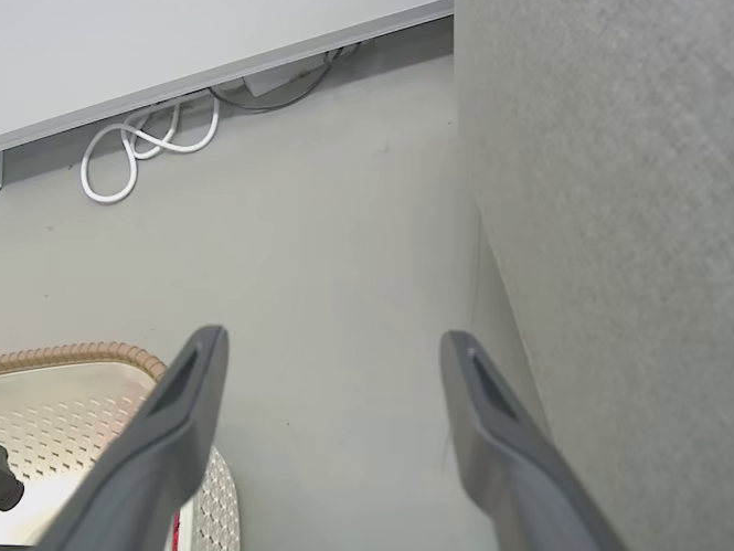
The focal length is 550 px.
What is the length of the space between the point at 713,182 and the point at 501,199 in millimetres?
165

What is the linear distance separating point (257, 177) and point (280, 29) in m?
0.17

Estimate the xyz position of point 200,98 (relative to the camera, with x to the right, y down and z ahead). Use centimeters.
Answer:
(-23.0, -24.2, 74.2)

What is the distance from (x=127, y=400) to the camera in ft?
1.15

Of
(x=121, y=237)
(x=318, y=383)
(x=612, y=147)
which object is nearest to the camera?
(x=612, y=147)

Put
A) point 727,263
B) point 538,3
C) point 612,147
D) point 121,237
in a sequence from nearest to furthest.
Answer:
point 727,263, point 612,147, point 538,3, point 121,237

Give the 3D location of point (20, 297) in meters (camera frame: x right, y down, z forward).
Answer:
(-0.393, 0.024, 0.581)

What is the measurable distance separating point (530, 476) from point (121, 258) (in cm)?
59.8

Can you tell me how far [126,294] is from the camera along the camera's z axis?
55.5 cm

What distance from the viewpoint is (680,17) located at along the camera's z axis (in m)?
0.14

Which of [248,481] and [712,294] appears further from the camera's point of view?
[248,481]

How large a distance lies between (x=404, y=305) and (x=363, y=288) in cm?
4.4

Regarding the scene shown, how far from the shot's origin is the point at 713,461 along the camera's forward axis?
12.1 cm

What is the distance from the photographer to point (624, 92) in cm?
15.4

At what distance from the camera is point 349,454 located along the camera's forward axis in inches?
15.97

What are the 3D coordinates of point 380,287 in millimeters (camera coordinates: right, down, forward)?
(11, 12, 498)

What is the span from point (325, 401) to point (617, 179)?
328 millimetres

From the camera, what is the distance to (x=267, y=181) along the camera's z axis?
24.39 inches

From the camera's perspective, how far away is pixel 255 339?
0.49m

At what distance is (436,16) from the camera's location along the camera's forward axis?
63.9 centimetres

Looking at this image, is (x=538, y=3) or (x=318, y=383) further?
(x=318, y=383)

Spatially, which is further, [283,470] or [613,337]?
[283,470]

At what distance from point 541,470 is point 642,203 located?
9.8 centimetres
